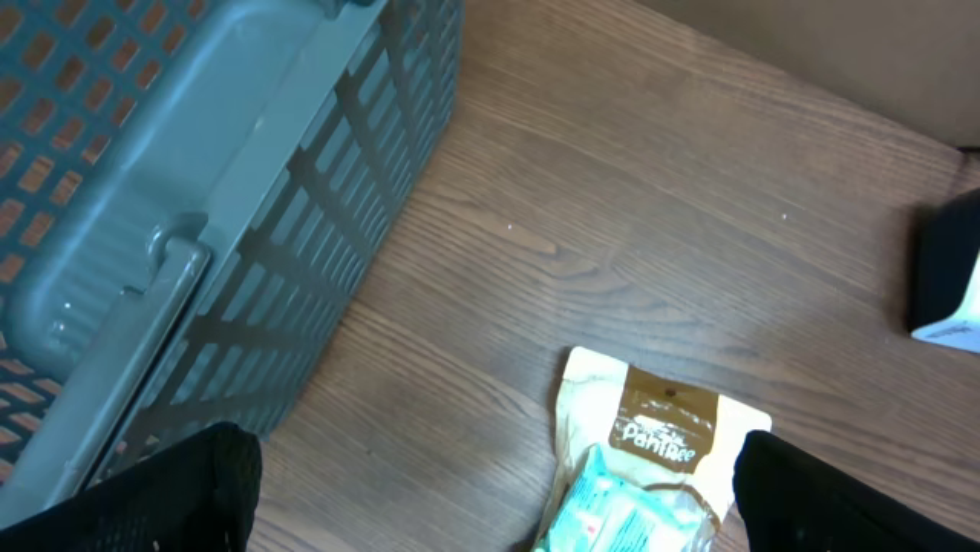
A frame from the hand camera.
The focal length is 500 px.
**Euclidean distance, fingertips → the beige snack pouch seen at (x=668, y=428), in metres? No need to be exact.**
0.30 metres.

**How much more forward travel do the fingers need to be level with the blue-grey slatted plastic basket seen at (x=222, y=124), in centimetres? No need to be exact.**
37 centimetres.

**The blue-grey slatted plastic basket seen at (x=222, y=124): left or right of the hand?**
Left.

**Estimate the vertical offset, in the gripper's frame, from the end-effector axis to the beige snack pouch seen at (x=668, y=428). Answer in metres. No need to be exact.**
0.18 metres down.

